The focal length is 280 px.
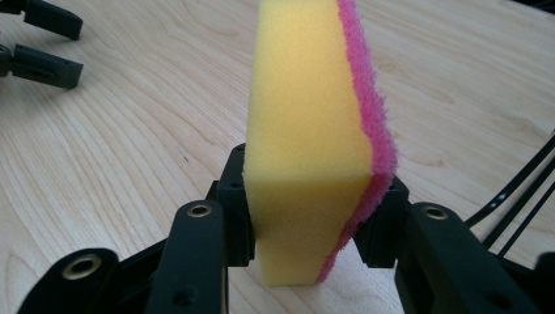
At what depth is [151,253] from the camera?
7.1 cm

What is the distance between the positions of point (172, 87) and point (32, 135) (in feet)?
0.346

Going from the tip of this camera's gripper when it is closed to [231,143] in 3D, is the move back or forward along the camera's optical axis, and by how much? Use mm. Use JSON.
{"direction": "forward", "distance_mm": 84}

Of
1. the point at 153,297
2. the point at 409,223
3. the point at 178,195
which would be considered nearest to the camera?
the point at 153,297

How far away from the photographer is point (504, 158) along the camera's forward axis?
184 mm

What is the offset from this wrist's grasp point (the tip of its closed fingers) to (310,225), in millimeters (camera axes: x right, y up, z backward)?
(0, -9, 41)

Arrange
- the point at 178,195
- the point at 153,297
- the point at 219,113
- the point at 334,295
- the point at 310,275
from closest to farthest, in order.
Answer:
the point at 153,297, the point at 310,275, the point at 334,295, the point at 178,195, the point at 219,113

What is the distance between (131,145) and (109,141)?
1.8 centimetres

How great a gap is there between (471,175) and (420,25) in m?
0.168

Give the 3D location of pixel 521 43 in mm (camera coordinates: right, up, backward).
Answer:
(219, 102, -252)

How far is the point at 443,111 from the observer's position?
0.683 feet

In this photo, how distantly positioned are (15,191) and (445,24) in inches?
14.72

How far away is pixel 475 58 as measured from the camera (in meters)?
0.241

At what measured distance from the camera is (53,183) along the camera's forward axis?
0.597 feet

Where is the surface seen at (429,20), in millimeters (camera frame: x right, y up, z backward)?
(151, 135, -276)

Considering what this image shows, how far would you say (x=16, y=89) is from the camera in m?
0.235

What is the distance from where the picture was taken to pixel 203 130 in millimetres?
203

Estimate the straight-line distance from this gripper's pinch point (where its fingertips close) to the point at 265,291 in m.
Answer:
0.068

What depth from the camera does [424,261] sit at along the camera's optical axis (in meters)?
0.064

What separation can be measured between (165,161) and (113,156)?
0.124 feet

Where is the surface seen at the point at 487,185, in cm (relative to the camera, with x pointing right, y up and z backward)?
(13.0, -1.7, -17.4)

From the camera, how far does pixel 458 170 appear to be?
0.180 m

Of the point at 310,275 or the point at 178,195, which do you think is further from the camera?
the point at 178,195

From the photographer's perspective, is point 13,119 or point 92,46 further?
point 92,46

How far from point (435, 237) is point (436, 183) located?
12.8 cm

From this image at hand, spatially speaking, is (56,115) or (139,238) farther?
(56,115)

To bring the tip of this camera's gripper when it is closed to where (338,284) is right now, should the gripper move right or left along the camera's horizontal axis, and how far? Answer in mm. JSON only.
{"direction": "right", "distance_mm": 22}
